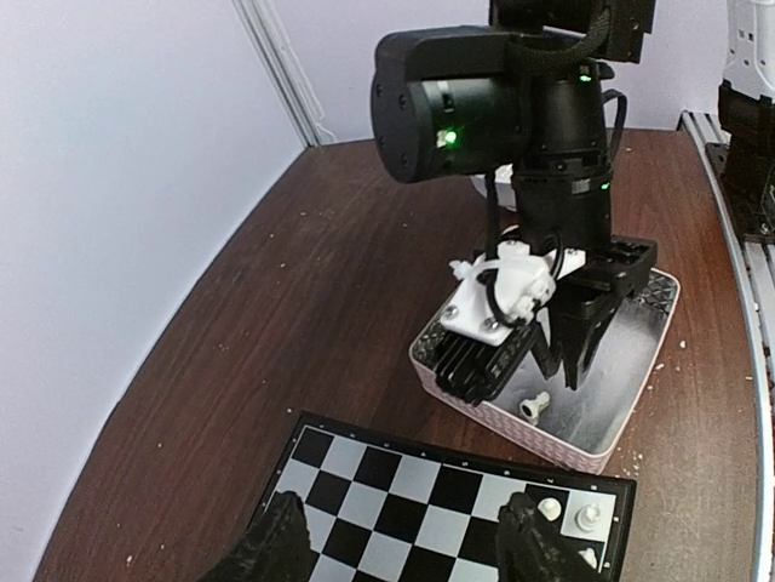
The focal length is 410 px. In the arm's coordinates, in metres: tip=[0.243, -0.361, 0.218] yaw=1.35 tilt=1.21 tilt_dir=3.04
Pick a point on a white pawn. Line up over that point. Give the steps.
White pawn: at (587, 518)
Where the gripper would land: (494, 575)
Gap right in the image ≈ 0.068 m
Gap up in the image ≈ 0.027 m
Image right, in the arm's axes = (cos(yaw), sin(yaw)) = (cos(1.35), sin(1.35)) = (0.219, 0.976)
Image up, in the arm's axes = (-sin(yaw), cos(yaw)) = (-0.976, 0.219)
Move = gap right · image right + gap up · image up = 0.068 · (0.219, 0.976) + 0.027 · (-0.976, 0.219) = (-0.011, 0.072) m
Target = tip + move = (0.243, -0.361) + (-0.011, 0.072) = (0.232, -0.289) m
Distance to move = √((-0.011)² + 0.072²) = 0.073 m
Lined up before moving (within 0.02 m)? 0.073 ≥ 0.02, so no
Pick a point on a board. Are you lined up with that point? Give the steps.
Board: at (400, 509)
Where the gripper would land: (494, 575)
Gap right in the image ≈ -0.062 m
Gap up in the image ≈ 0.053 m
Image right, in the arm's axes = (cos(yaw), sin(yaw)) = (cos(1.35), sin(1.35)) = (0.219, 0.976)
Image up, in the arm's axes = (-sin(yaw), cos(yaw)) = (-0.976, 0.219)
Move = gap right · image right + gap up · image up = -0.062 · (0.219, 0.976) + 0.053 · (-0.976, 0.219) = (-0.065, -0.049) m
Target = tip + move = (0.243, -0.361) + (-0.065, -0.049) = (0.178, -0.410) m
Distance to move = √((-0.065)² + (-0.049)²) = 0.081 m
Lined up (within 0.02 m)? 0.081 ≥ 0.02, so no
